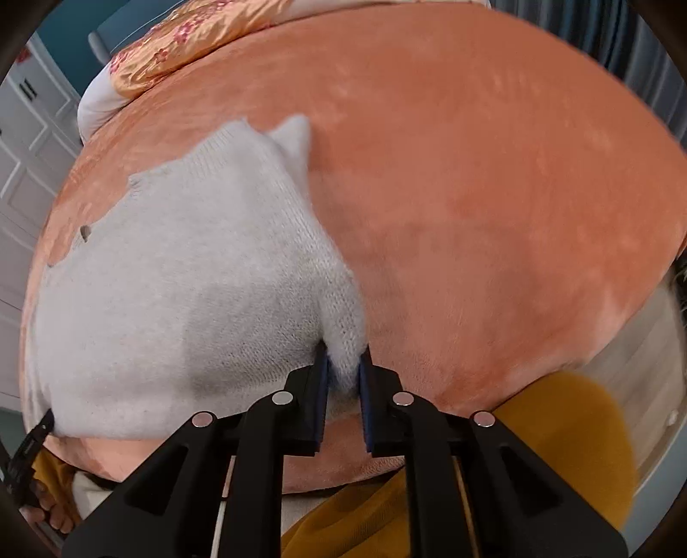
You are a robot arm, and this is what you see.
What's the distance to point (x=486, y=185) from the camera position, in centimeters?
Roughly 15.1 cm.
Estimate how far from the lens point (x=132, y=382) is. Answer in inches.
Roughly 5.4 in.
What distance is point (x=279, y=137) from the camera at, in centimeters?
Roughly 19.6 cm.
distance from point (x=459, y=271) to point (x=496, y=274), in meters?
Roughly 0.022 m.
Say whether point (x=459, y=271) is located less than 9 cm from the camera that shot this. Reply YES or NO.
NO.
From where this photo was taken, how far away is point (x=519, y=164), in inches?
Roughly 6.0 in.
